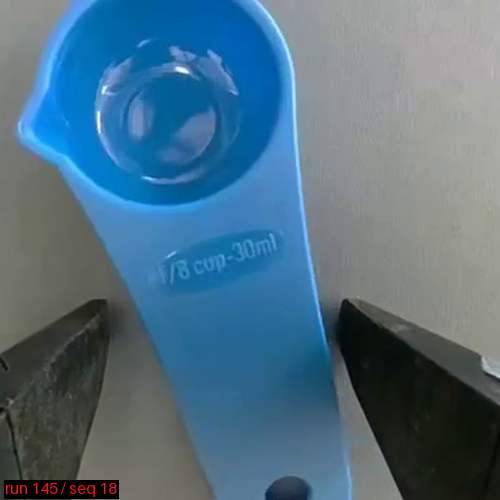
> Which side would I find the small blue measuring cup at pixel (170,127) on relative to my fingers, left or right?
left
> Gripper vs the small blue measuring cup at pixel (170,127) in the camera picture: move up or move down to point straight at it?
up
